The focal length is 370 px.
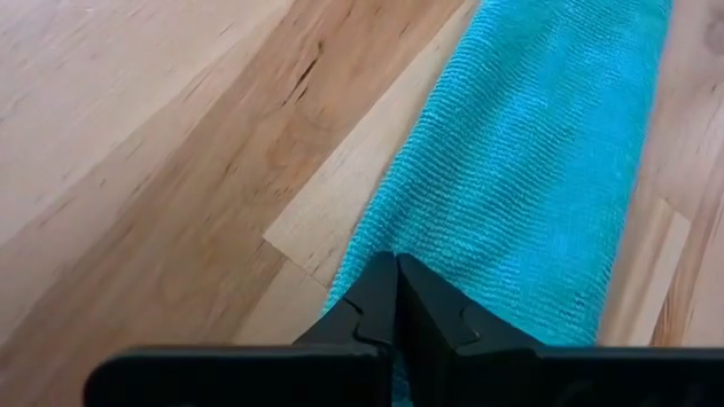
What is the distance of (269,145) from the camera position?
0.11m

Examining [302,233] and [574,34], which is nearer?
[302,233]

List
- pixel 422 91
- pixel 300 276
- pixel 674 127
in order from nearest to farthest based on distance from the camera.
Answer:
pixel 300 276 → pixel 422 91 → pixel 674 127

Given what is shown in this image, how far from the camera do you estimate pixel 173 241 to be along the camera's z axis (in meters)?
0.10

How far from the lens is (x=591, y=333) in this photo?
120 mm

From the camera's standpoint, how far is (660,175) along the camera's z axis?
0.15 meters

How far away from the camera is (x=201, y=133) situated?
10.7 cm

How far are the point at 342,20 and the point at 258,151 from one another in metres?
0.05

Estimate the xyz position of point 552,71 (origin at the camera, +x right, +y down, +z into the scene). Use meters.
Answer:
(0.072, -0.050, 0.140)

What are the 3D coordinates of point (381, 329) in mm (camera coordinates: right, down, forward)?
(3, 21, 62)

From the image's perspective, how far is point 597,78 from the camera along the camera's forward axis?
0.14 m

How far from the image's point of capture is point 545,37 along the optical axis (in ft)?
0.47

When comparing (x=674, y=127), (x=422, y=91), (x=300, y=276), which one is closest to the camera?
(x=300, y=276)

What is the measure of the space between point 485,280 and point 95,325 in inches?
4.23

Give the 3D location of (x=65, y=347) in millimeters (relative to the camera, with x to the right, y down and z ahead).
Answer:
(-73, 36, 91)

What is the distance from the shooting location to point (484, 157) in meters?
0.12

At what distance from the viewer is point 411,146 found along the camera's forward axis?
11.6 cm

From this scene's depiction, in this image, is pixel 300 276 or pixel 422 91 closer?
pixel 300 276

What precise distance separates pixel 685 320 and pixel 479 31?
136 mm

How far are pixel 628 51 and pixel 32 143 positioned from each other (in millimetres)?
209

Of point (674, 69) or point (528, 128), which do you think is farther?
point (674, 69)

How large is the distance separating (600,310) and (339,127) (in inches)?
4.20

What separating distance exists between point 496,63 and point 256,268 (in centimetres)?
10.6
